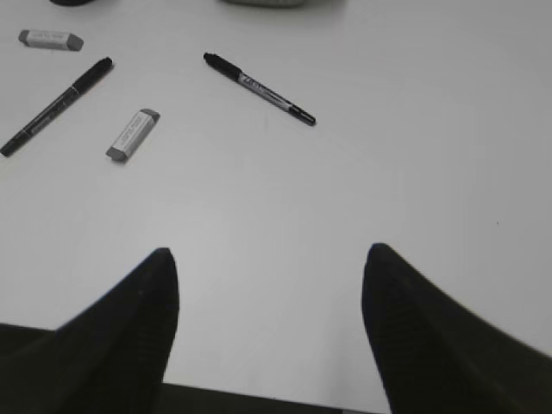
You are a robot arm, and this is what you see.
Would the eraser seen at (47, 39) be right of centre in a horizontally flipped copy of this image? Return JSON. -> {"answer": "yes"}
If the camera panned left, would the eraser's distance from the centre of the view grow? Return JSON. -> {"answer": "no"}
